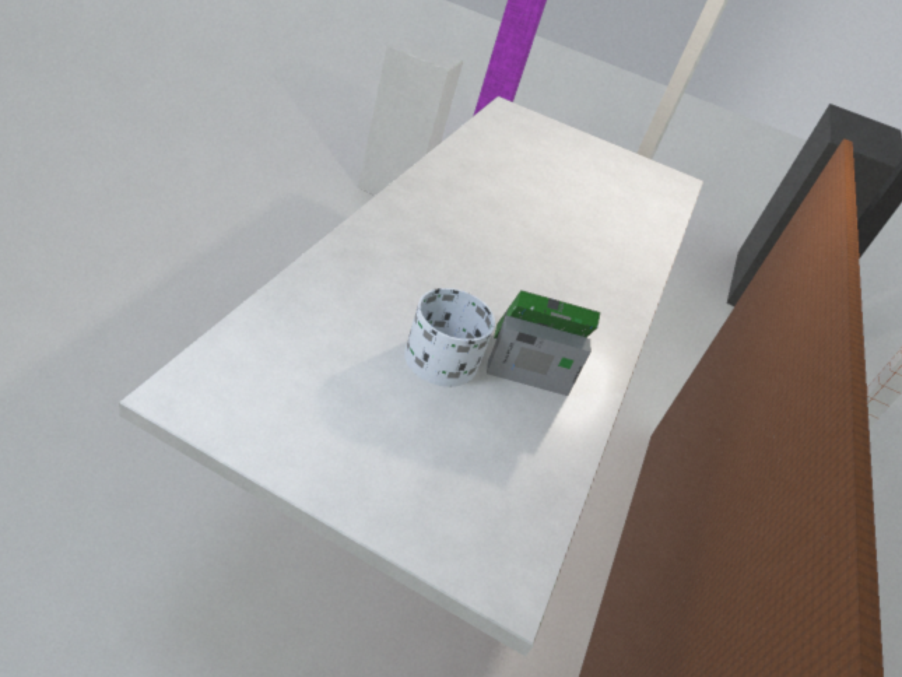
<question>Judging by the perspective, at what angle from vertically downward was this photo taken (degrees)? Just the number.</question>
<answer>50</answer>
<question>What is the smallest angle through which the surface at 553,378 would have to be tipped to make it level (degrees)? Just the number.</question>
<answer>90</answer>
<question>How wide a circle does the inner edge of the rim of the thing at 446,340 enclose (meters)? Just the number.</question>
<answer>0.11</answer>
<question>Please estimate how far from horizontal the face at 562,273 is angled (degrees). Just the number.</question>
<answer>0</answer>
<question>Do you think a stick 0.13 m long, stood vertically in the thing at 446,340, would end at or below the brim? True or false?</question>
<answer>false</answer>
